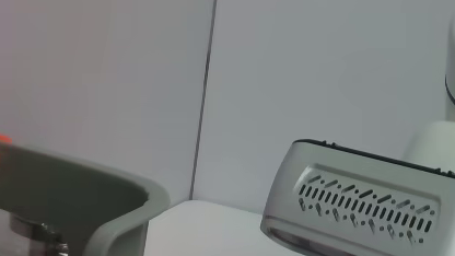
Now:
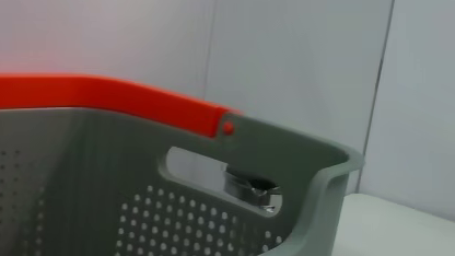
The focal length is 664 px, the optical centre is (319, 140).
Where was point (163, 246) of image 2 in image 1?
out of view
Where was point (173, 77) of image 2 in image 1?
out of view
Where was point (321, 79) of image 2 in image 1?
[135, 78]
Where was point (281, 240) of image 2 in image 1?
out of view
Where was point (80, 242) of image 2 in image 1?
out of view
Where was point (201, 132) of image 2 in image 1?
out of view
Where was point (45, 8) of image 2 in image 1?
out of view
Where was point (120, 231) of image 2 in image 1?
out of view
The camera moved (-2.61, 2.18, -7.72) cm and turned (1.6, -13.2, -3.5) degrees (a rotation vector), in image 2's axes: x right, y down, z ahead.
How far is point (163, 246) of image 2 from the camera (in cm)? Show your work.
Same point in image 1: out of view, so can't triangulate
Estimated depth ≈ 50.3 cm
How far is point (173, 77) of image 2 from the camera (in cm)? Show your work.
Same point in image 1: out of view, so can't triangulate
Estimated depth ≈ 60.1 cm
